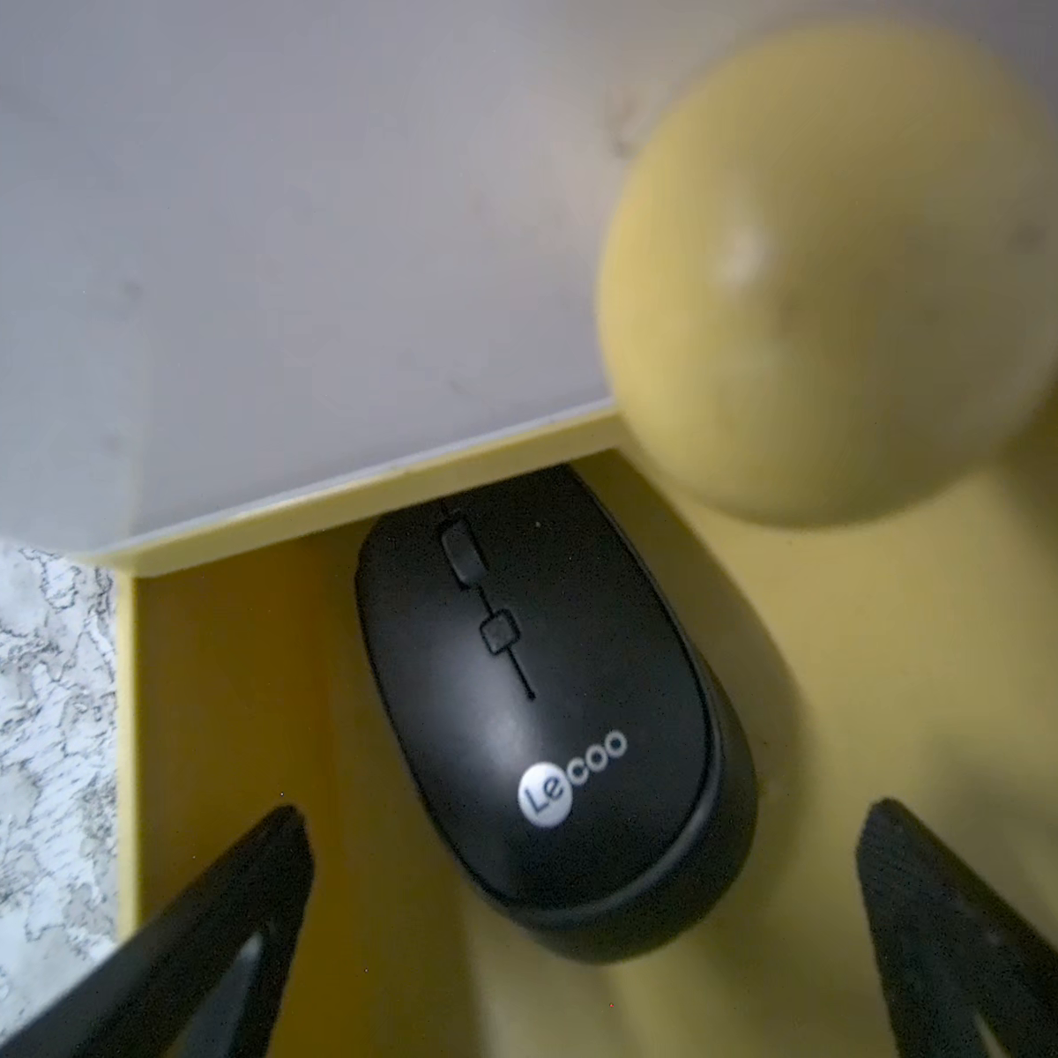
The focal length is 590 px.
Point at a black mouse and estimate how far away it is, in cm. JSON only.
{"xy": [573, 743], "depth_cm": 10.3}
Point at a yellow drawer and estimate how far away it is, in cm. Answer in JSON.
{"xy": [996, 655], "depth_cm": 12.4}
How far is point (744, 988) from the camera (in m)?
0.115
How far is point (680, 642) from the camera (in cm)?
10.7
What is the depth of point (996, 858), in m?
0.115
